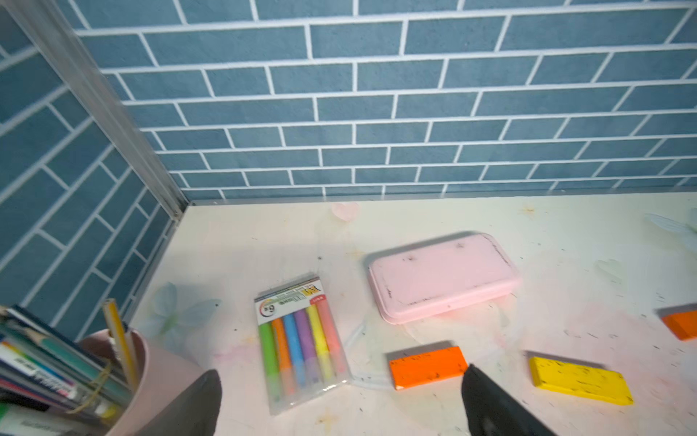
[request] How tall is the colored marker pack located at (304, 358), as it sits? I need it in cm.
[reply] The colored marker pack located at (304, 358) stands 1.9 centimetres high.
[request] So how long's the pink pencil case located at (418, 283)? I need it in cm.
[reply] Measured along its longest side, the pink pencil case located at (418, 283) is about 20.1 centimetres.
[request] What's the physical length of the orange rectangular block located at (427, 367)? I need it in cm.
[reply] Physically, the orange rectangular block located at (427, 367) is about 8.8 centimetres in length.
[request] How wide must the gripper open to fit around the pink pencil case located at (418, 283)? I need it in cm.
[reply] The pink pencil case located at (418, 283) is roughly 9.0 centimetres across.
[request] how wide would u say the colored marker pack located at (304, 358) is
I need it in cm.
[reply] For the colored marker pack located at (304, 358), the width is 9.5 centimetres.
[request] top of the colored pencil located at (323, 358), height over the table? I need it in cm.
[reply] Measured up from the table, the highest point of the colored pencil located at (323, 358) is at 1.7 centimetres.
